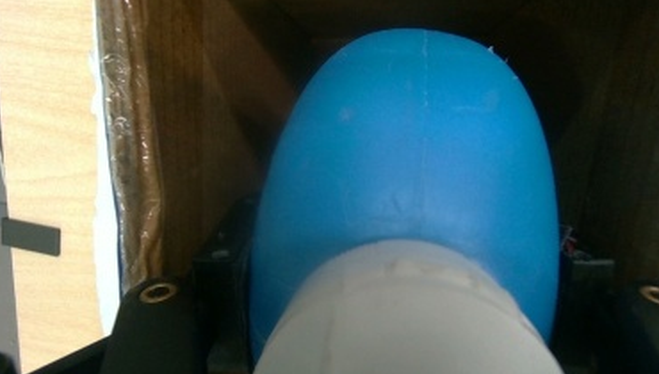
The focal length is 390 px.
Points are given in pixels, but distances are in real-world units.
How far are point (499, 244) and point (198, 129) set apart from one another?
71 millimetres

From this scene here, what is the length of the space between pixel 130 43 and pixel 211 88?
0.030 meters

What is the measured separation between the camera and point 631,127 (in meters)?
0.077

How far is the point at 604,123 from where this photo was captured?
0.282ft

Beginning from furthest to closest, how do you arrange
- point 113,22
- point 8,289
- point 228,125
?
1. point 8,289
2. point 228,125
3. point 113,22

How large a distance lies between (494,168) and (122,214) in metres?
0.071

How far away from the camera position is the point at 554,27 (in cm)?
11.4

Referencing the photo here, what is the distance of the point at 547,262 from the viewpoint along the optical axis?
0.071 metres

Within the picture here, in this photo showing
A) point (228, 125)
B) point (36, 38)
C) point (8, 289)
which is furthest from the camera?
point (8, 289)

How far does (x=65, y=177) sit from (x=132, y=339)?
27.5 centimetres

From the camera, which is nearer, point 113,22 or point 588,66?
point 113,22

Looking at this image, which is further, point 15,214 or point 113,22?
point 15,214

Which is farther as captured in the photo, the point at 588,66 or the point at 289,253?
the point at 588,66

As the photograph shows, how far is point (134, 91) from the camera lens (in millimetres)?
70

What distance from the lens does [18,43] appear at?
267 mm

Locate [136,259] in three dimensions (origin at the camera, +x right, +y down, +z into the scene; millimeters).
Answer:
(-33, 12, 67)

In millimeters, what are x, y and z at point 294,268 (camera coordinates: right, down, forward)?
(-6, 15, 72)

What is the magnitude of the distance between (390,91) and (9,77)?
1.018 feet

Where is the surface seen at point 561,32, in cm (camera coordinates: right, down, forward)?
(6.7, -4.4, 10.9)

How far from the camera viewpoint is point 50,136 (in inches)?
10.86

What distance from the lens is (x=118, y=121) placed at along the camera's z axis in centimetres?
7.1

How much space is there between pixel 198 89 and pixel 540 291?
85mm

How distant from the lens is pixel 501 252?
0.068 meters
